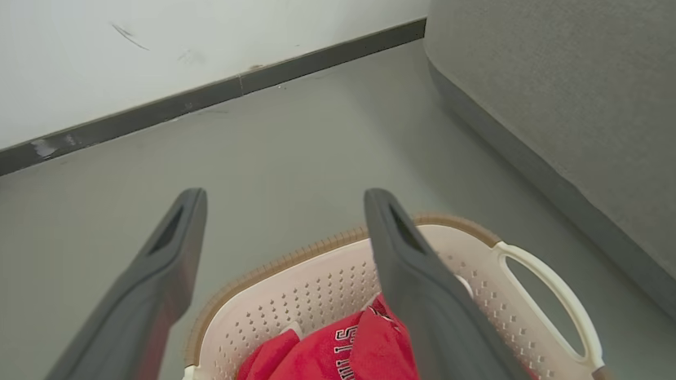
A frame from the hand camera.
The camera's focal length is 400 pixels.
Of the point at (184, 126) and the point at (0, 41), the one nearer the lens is the point at (0, 41).
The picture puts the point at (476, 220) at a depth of 578 mm.
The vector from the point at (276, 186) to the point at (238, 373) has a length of 284 mm.
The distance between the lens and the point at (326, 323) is 449 mm.
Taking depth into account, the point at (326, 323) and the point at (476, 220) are 259 mm apart.
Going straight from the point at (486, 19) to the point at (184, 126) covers 502 mm.
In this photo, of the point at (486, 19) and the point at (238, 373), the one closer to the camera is the point at (238, 373).
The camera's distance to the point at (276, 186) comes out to 611 mm.
